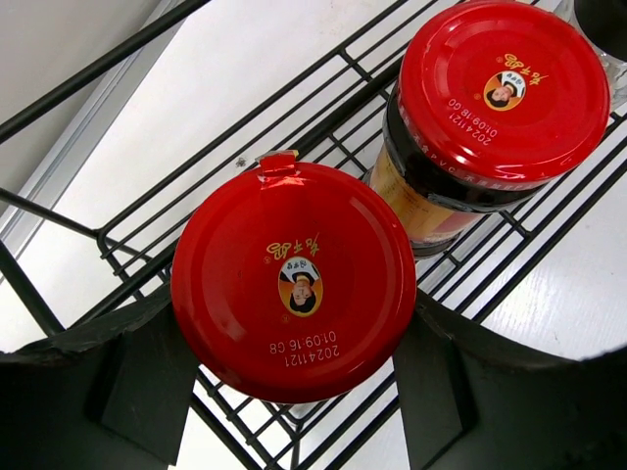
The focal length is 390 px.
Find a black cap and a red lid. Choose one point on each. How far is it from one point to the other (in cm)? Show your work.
Black cap: at (602, 19), depth: about 17.5 cm
Red lid: at (295, 271), depth: about 10.3 cm
Gap in the image plane: about 17.5 cm
Depth gap = 17.5 - 10.3 = 7.2 cm
Total distance = sqrt(gap in the image plane^2 + depth gap^2) = sqrt(17.5^2 + 7.2^2) = 18.9 cm
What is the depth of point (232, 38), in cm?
43.7
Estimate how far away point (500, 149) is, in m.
0.12
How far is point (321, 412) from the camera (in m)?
0.35
